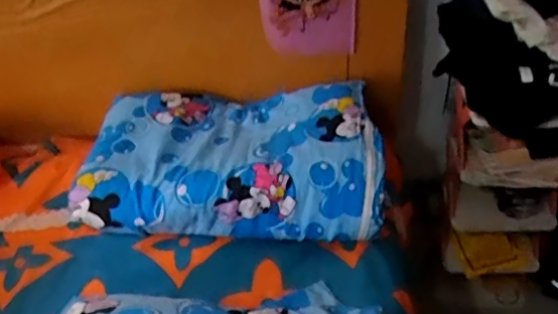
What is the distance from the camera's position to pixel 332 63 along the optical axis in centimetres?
125.1

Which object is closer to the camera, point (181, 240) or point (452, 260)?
point (181, 240)

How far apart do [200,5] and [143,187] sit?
0.484m

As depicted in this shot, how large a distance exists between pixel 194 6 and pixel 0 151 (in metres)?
0.565

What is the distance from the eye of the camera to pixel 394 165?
4.250 ft

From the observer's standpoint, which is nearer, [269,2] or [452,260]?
[269,2]

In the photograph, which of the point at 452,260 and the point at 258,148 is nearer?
the point at 258,148

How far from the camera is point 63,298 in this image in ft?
3.388

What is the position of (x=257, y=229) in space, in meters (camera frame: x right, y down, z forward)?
(-0.040, 0.136, 1.046)

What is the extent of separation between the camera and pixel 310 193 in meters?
1.004

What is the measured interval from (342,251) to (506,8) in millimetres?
533

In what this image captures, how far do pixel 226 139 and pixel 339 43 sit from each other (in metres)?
0.324

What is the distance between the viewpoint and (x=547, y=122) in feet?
3.827

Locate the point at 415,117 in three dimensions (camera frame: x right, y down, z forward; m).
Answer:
(0.357, -0.104, 1.475)

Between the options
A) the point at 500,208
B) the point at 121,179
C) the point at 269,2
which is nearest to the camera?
the point at 121,179

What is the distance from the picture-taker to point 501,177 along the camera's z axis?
1241 millimetres

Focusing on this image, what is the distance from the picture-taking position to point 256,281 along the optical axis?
40.79 inches

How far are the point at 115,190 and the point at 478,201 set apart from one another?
0.841 m

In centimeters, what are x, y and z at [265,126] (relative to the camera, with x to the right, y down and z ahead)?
(-2.8, -6.3, 115.8)

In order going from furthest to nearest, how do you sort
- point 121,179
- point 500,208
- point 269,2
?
point 500,208
point 269,2
point 121,179

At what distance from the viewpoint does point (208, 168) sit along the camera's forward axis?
3.419ft

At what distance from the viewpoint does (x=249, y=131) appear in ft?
3.815

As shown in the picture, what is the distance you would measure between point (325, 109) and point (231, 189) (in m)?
0.273
